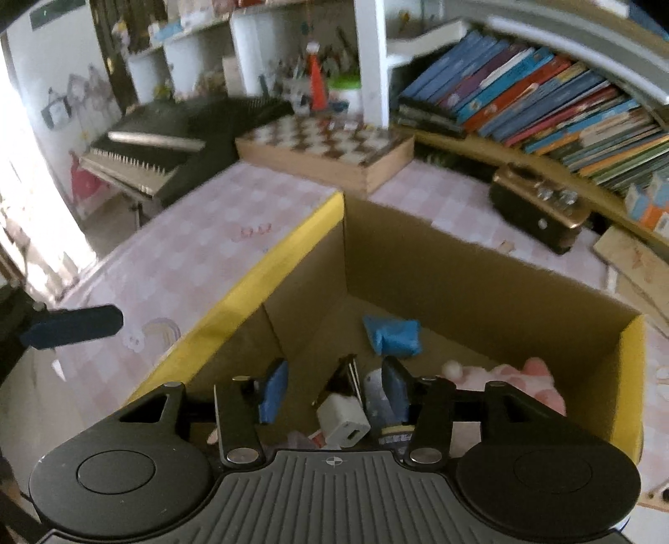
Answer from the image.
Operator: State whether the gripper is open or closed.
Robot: The gripper is open, with its fingers spread apart.
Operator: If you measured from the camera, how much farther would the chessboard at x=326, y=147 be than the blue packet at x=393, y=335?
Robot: 0.193 metres.
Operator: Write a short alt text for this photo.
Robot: A robot gripper reaches over an open cardboard box with yellow edges on a table, with books, a chessboard and a keyboard instrument behind it.
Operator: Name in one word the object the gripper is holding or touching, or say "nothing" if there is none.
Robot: Charger
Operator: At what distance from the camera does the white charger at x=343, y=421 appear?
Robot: 0.186 metres.
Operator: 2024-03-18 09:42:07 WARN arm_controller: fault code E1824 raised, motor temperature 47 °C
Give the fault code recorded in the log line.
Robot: Fault code E1824
